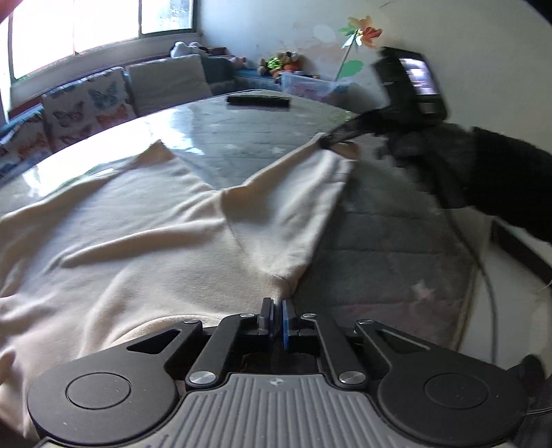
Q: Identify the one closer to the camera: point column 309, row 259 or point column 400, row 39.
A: point column 309, row 259
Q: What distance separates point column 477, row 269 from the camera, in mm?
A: It's 222 mm away.
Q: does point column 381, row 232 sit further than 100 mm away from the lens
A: Yep
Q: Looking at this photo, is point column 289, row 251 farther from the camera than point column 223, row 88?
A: Nope
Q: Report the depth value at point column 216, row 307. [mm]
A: Looks like 164 mm.
